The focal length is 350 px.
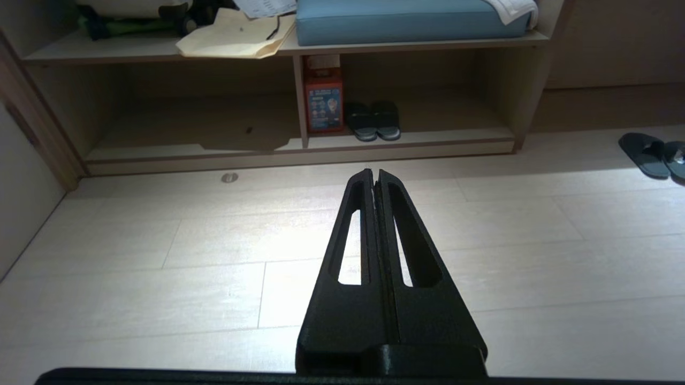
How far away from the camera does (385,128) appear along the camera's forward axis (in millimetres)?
1305

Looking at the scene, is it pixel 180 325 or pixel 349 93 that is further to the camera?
pixel 349 93

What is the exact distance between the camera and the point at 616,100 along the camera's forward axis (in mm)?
1650

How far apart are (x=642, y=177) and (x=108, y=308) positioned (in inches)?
68.18

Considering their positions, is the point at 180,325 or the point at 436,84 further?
the point at 436,84

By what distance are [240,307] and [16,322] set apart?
1.811 ft

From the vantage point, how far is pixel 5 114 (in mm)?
1001

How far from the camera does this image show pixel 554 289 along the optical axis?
0.890 m

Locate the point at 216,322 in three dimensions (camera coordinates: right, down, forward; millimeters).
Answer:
(-311, 310, 840)

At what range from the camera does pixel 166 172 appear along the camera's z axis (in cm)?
128.6

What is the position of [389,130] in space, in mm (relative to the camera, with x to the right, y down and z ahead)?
(168, -241, 1301)

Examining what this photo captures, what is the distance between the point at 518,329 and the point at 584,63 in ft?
4.893

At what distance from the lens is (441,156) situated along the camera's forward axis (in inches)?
52.37

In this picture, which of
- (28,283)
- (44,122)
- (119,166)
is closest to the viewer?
(28,283)

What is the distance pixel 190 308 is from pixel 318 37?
0.837m

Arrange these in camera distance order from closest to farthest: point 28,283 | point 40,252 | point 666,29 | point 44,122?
point 28,283 → point 40,252 → point 44,122 → point 666,29

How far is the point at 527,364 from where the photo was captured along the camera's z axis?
748 millimetres

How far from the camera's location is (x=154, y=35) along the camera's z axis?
1.158m

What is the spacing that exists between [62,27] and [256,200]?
0.899m

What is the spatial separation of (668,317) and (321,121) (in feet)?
3.749

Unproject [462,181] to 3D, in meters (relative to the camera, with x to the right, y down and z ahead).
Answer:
(0.420, -0.049, 1.235)

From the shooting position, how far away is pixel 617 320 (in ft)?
2.709
